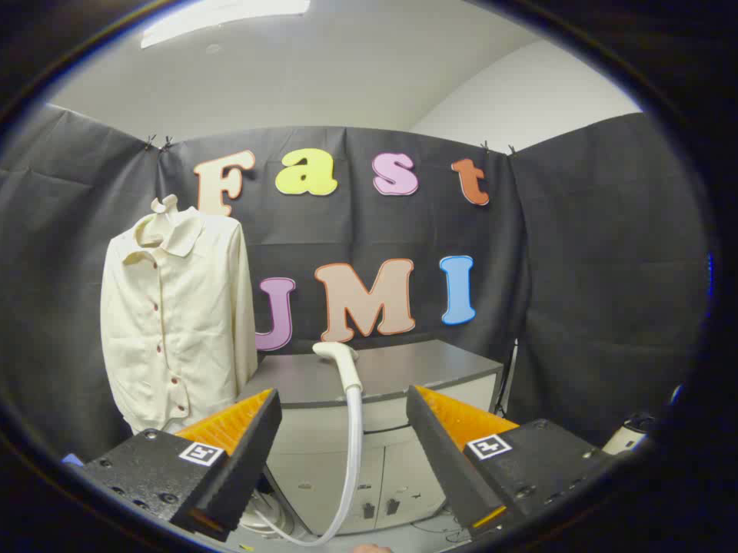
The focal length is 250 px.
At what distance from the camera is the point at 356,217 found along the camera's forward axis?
864 mm

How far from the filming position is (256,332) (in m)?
0.760

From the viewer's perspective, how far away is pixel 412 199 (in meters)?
0.909

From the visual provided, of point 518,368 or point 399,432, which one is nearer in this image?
point 399,432

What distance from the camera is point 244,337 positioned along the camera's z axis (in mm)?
440

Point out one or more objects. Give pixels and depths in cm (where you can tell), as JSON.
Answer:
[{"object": "pale hose", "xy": [350, 468]}, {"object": "shirt", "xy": [176, 322], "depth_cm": 36.8}, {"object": "cabinet", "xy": [387, 399], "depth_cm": 36.3}, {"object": "garment steamer", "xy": [345, 369]}]

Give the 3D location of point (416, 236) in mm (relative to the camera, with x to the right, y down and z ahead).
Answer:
(175, -167, 893)

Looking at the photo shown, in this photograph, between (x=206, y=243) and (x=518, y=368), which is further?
(x=518, y=368)

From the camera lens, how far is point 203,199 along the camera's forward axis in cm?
75.3

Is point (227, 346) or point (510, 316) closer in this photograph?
point (227, 346)

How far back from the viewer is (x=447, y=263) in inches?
35.63

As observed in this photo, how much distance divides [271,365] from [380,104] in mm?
2310

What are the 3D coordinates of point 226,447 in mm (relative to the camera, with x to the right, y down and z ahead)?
(-59, 85, 67)

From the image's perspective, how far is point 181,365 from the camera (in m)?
0.352

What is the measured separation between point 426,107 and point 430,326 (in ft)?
7.316

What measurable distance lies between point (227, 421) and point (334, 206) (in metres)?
0.849

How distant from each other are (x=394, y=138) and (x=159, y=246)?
100.6cm

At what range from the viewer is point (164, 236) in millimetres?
393
